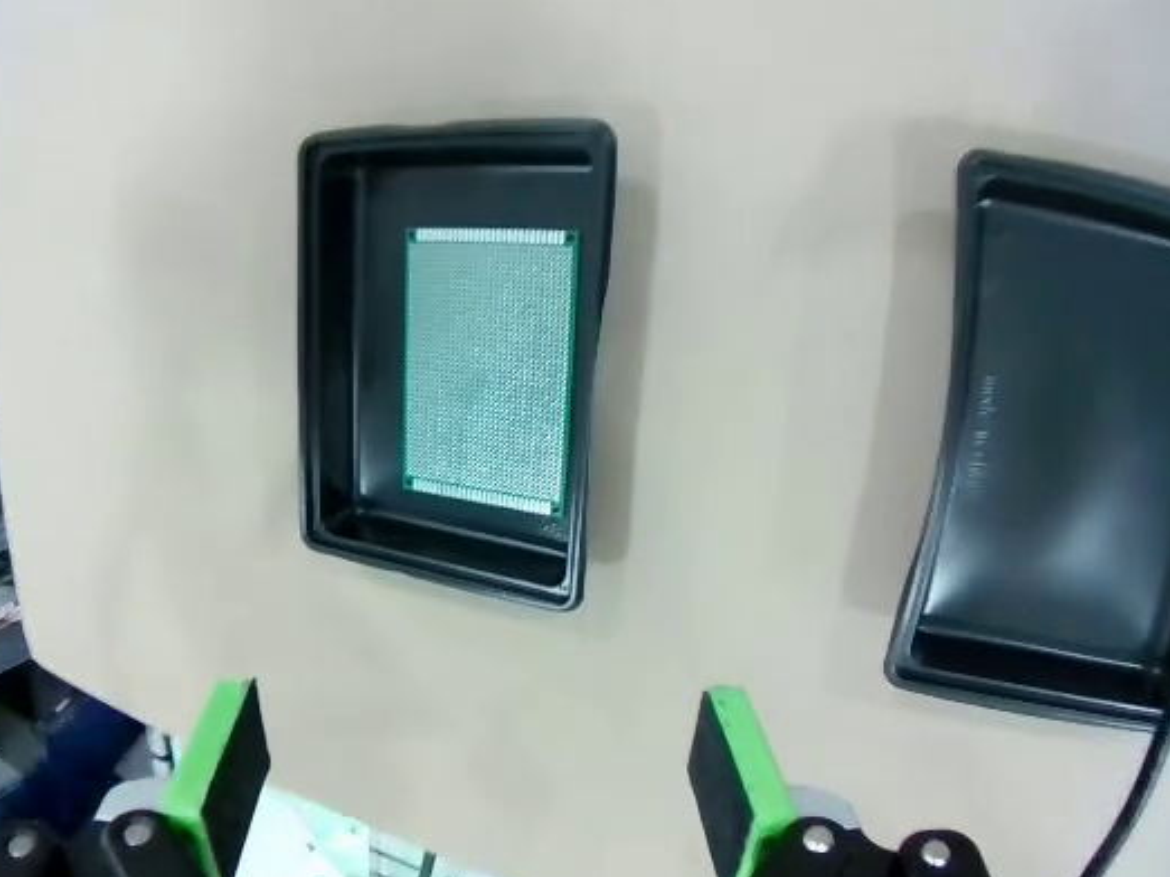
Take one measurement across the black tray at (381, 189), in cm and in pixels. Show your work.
Actual span ≈ 19.0 cm
Edges: (457, 124), (457, 585)
Apparent span = 585 - 124 = 461 px
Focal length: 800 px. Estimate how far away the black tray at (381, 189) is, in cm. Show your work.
Depth = focal length × actual span / apparent span = 800 × 19.0 / 461 = 33.0 cm
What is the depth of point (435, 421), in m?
0.359
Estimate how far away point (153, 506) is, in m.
0.467
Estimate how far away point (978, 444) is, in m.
0.253
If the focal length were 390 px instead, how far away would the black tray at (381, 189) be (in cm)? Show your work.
Depth = focal length × actual span / apparent span = 390 × 19.0 / 461 = 16.1 cm
